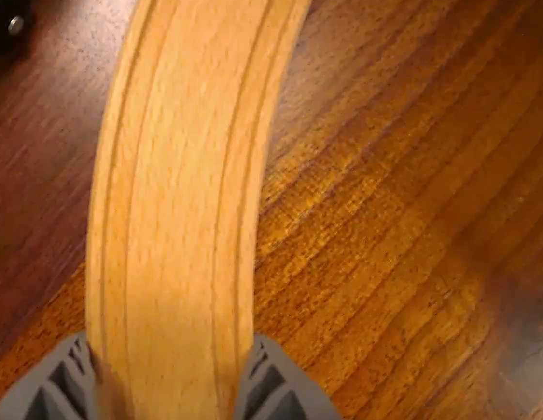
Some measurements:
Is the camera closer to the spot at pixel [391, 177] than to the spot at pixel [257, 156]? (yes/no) no
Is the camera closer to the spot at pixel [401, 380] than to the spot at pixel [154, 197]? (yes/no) no
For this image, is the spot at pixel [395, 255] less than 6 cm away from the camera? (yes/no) no
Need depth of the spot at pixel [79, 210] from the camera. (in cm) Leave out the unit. 11.5
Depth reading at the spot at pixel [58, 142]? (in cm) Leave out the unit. 11.4
